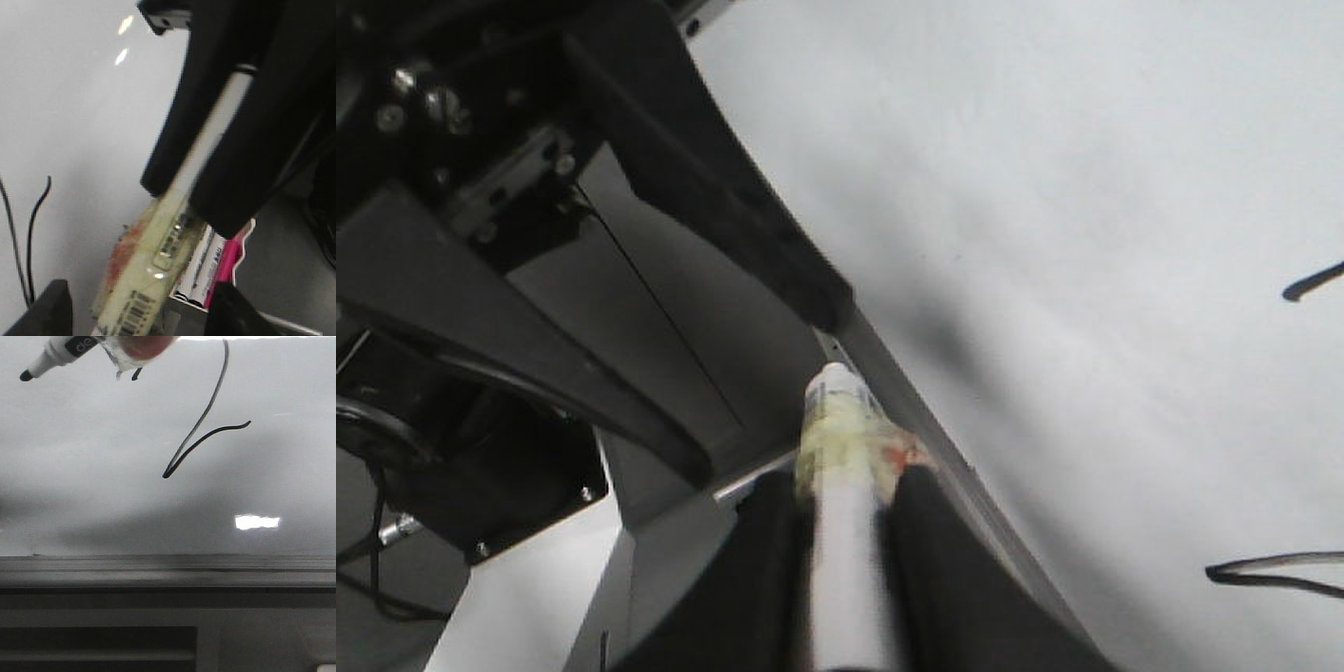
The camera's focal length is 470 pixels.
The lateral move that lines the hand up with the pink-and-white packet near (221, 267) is 9 cm to the right.
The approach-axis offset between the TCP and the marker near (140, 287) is 3 cm.
